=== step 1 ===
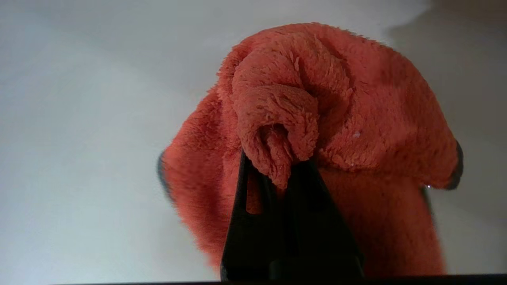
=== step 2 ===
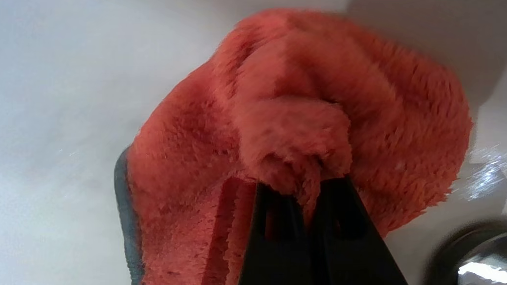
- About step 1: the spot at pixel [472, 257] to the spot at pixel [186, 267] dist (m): 0.139
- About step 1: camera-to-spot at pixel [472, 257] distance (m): 0.120
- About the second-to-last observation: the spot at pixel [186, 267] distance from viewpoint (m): 0.130
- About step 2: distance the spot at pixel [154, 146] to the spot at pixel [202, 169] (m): 0.019
